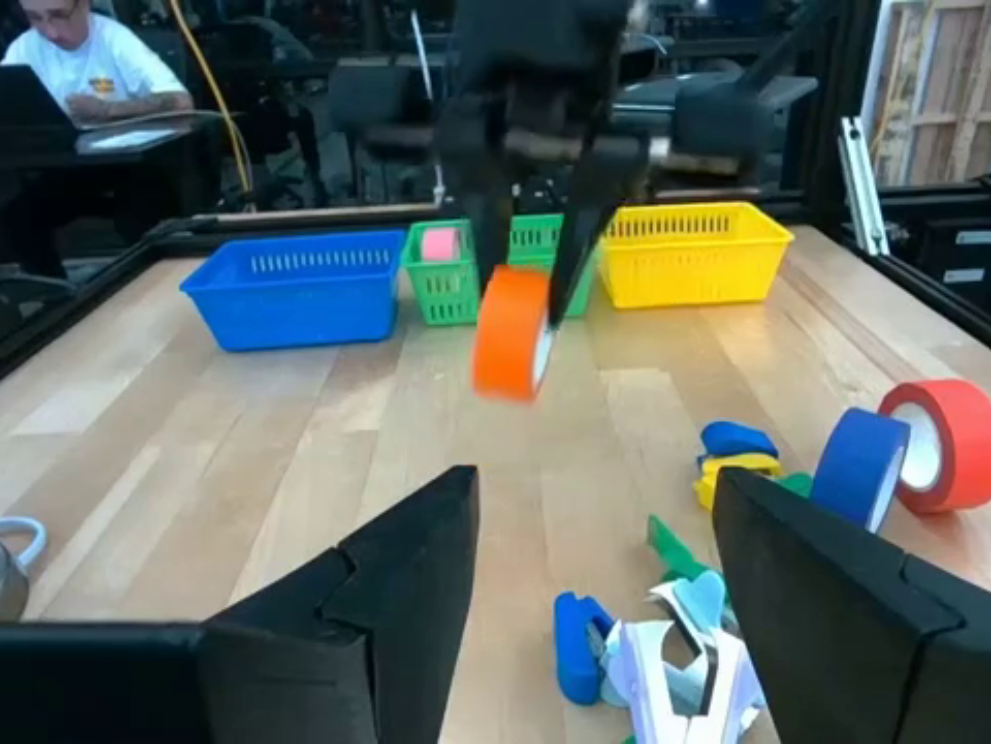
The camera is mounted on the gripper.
> To retreat from the red tape roll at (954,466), should a gripper at the image's centre head left or right in the picture?
Left
> Tapping the red tape roll on its right edge sends it which way, away from the centre or toward the centre of the image?
Toward the centre
